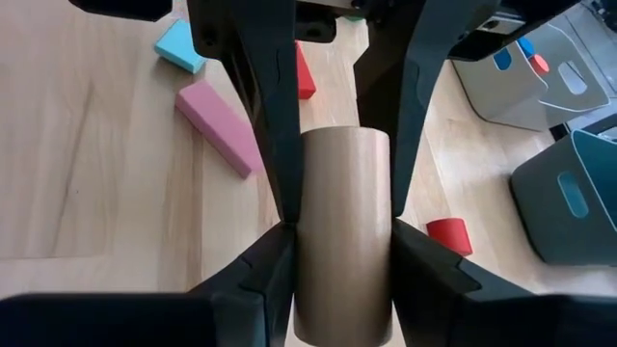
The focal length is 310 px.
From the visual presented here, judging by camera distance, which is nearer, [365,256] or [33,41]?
[365,256]

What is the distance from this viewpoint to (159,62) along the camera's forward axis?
0.752 feet

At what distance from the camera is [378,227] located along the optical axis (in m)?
0.087

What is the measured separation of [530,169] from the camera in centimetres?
34.9

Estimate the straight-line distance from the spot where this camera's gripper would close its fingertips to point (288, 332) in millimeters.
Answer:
114

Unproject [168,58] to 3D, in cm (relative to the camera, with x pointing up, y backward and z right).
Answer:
(8.3, -22.0, -10.1)

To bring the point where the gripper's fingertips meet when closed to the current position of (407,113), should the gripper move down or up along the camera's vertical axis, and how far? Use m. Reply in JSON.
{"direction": "up", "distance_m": 0.039}

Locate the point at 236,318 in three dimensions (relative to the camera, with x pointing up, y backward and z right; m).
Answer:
(-0.021, -0.046, -0.011)

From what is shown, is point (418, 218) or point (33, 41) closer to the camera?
point (33, 41)

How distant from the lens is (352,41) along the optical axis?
35.3 centimetres

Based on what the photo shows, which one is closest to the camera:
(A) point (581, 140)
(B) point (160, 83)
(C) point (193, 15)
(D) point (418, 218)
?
(C) point (193, 15)

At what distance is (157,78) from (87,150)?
0.236 feet

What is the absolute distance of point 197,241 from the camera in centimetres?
18.9

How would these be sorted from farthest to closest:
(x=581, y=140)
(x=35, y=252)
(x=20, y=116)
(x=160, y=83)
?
(x=581, y=140), (x=160, y=83), (x=20, y=116), (x=35, y=252)

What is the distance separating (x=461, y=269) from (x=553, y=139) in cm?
56.1

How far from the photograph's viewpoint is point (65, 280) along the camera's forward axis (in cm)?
15.3

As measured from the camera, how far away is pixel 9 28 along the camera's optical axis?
19.1 centimetres

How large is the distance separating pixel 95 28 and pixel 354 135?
0.744 feet

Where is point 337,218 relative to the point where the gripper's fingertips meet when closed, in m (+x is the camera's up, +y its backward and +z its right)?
(0.007, 0.023, -0.003)

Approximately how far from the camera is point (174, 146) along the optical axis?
20.8 centimetres

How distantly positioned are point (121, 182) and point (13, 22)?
12.4 centimetres

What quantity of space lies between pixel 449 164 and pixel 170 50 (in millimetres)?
289

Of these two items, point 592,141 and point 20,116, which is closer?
point 20,116

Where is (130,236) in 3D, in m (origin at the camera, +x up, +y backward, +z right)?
(-0.035, -0.174, -0.101)

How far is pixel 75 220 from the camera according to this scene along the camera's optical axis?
165 mm

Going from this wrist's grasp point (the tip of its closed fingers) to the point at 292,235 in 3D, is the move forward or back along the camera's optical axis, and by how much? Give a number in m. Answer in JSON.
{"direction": "back", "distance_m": 0.020}

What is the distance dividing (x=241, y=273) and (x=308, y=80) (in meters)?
0.231
